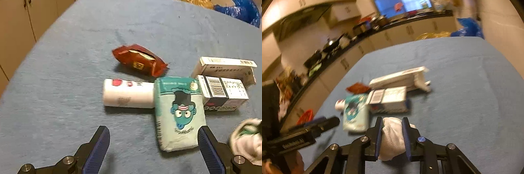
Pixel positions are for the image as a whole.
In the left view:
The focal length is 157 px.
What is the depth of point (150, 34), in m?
0.295
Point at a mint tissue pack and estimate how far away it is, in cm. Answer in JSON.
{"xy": [178, 113], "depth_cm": 15.1}
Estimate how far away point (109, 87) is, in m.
0.155
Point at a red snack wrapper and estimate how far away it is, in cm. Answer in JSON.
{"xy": [140, 60], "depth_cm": 19.9}
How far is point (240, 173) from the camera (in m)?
0.062
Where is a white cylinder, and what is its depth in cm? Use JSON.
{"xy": [127, 94], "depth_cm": 16.0}
